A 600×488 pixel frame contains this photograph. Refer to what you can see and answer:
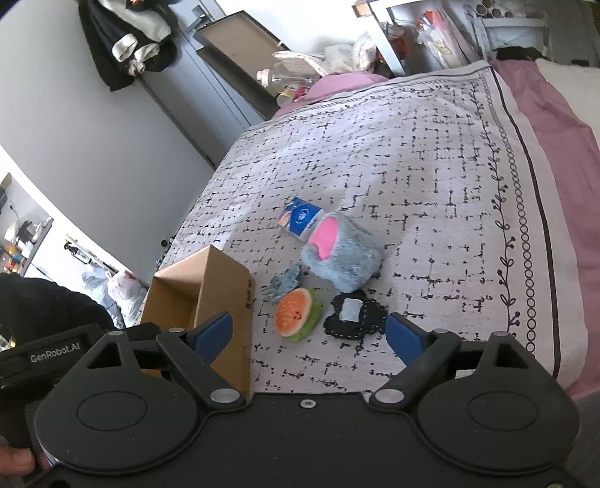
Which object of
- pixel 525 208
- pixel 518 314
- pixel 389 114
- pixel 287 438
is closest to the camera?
pixel 287 438

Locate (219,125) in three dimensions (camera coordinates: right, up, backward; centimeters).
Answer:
(-54.2, 73.9, -152.8)

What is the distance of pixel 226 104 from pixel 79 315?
1304 mm

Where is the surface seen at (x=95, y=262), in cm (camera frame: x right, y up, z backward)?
(-131.8, -9.4, -136.6)

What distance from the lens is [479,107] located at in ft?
1.32

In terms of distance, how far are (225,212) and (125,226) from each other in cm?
110.4

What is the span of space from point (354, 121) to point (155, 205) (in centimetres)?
137.7

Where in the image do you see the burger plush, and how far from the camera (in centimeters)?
(294, 314), 30.3 centimeters

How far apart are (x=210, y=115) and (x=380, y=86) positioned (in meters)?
1.23

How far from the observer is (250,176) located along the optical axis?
64.3cm

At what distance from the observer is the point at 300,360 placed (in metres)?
0.30

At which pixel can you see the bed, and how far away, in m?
[431,180], 0.353 m

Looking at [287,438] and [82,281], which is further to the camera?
[82,281]

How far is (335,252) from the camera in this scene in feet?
0.90

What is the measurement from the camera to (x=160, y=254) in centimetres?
150.7

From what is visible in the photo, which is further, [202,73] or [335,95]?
[202,73]

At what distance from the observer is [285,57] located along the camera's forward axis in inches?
30.49

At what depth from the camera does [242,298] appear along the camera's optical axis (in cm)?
37.2

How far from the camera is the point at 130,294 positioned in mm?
1322
